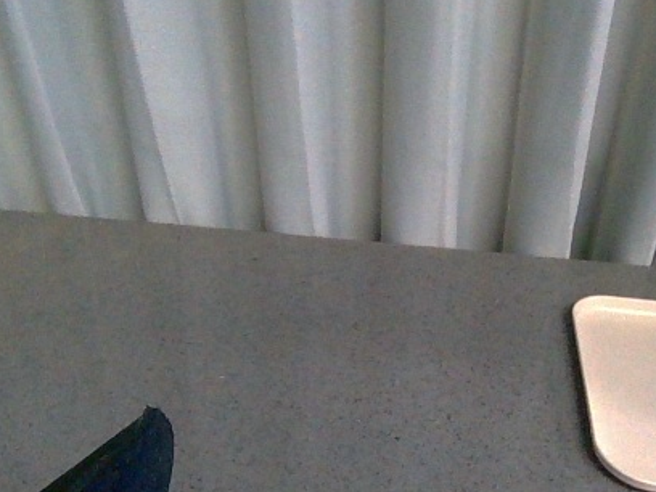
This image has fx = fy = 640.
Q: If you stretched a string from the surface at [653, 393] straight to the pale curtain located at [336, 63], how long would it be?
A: approximately 40.5 cm
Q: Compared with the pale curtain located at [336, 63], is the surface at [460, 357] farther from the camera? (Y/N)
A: N
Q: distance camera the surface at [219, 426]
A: approximately 43.7 cm
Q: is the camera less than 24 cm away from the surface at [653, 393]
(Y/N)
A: N
